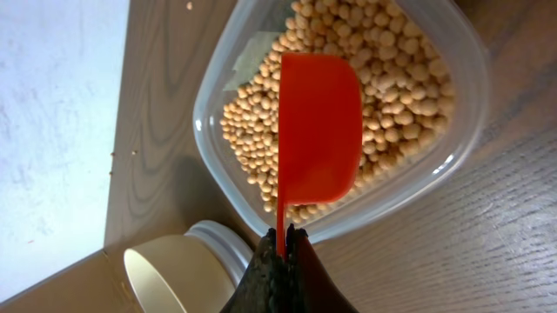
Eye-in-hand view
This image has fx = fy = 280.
camera distance pixel column 217, row 290 minus pixel column 416, row 96: 17.0 centimeters
pixel column 367, row 102 depth from viewpoint: 13.6 centimeters
pixel column 323, row 143 to pixel column 367, row 102 dist: 5.7 centimeters
